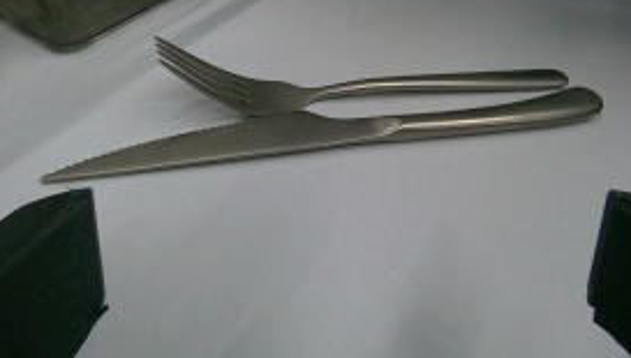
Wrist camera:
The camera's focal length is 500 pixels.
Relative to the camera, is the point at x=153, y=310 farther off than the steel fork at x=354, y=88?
nope
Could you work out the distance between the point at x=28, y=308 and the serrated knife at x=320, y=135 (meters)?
0.134 m
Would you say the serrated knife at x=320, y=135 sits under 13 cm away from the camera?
nope
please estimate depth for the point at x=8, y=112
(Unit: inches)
7.0 in
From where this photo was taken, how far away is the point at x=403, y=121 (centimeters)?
20.1 cm
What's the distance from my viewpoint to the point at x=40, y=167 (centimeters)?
16.4 cm
